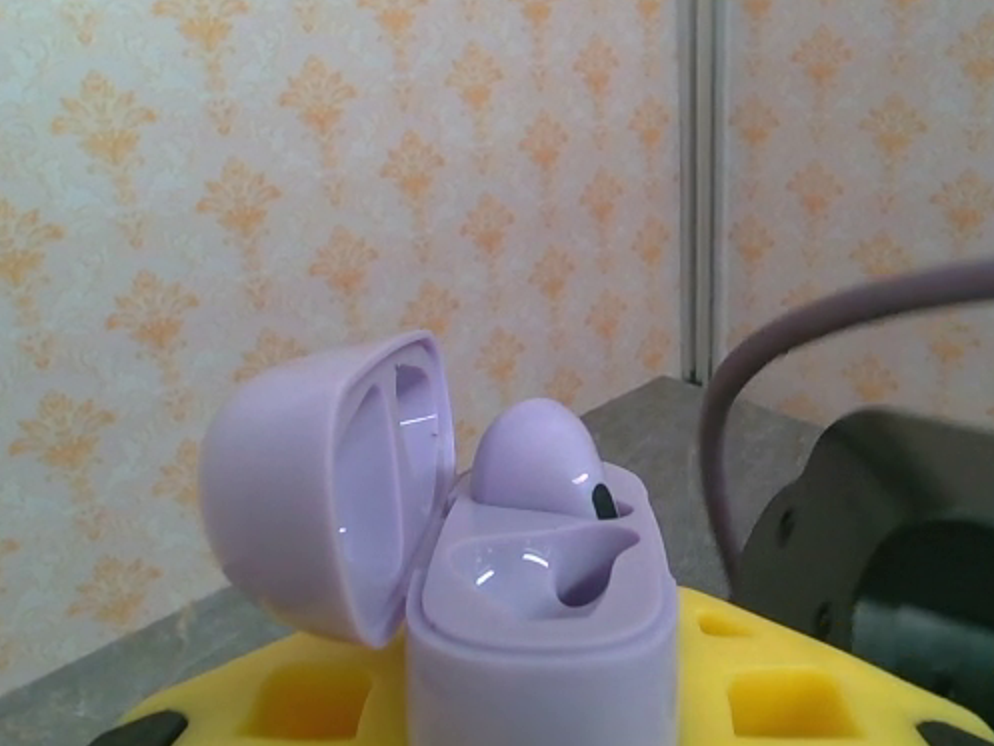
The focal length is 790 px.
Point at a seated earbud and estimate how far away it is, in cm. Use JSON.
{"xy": [537, 463], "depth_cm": 7.5}
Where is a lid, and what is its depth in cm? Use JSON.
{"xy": [329, 457], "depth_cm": 5.5}
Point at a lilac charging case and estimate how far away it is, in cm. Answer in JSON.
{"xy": [523, 573], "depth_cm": 6.5}
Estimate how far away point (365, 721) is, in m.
0.063
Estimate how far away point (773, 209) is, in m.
0.809
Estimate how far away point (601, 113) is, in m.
0.752
